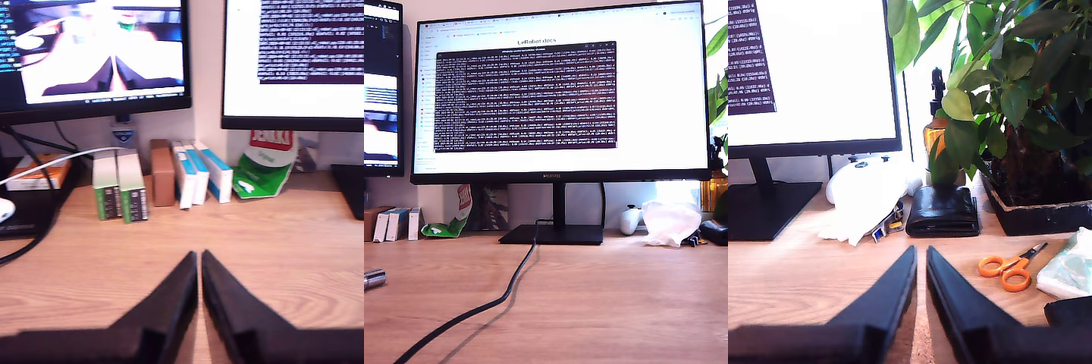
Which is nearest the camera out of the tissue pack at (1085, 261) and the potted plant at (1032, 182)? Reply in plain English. The tissue pack is the nearer one.
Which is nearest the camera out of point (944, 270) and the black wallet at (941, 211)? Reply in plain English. Point (944, 270) is the nearer one.
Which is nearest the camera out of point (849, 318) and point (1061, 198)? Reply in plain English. Point (849, 318) is the nearer one.
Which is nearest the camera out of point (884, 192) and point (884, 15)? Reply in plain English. Point (884, 15) is the nearer one.
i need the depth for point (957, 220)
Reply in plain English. Depth: 436 mm.
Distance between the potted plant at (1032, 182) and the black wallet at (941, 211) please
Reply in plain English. Roughly 138 mm.
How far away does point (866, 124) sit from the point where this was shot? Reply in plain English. 429 mm or so.
